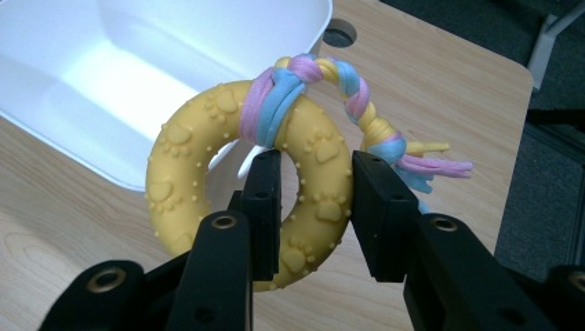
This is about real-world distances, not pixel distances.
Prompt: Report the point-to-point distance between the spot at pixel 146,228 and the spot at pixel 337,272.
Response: Roughly 177 millimetres.

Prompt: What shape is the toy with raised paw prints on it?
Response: It is shaped like a ring with a hole in the middle.

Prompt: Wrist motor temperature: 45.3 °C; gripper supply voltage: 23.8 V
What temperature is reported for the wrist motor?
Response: 45.3 °C

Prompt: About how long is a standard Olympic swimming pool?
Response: An Olympic swimming pool is 50 metres long.

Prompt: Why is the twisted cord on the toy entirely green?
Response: The twisted cord isn't green; it is a mix of pink, blue and yellow.

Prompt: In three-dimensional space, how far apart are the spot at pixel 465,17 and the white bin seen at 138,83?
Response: Roughly 1491 millimetres.

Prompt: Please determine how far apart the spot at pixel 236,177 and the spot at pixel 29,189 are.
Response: Roughly 219 millimetres.

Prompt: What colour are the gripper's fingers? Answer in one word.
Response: Black

